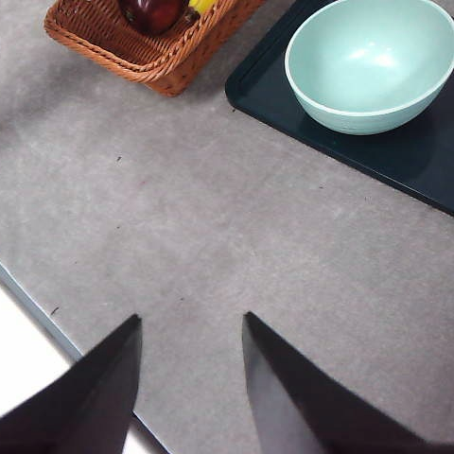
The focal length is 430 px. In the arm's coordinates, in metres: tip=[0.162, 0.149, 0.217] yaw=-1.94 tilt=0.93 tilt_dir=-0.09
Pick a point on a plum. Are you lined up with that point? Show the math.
Plum: at (152, 14)
Where the gripper would land, going straight down: (289, 408)
Gap right in the image ≈ -0.092 m
Gap up in the image ≈ 0.371 m
Image right, in the arm's axes = (cos(yaw), sin(yaw)) = (cos(-1.94), sin(-1.94)) = (-0.361, -0.933)
Image up, in the arm's axes = (-sin(yaw), cos(yaw)) = (0.933, -0.361)
Move = gap right · image right + gap up · image up = -0.092 · (-0.361, -0.933) + 0.371 · (0.933, -0.361) = (0.379, -0.048) m
Target = tip + move = (0.162, 0.149) + (0.379, -0.048) = (0.541, 0.101) m
Length of the move = √(0.379² + (-0.048)²) = 0.382 m
Lined up (within 0.02 m)? 0.382 ≥ 0.02, so no
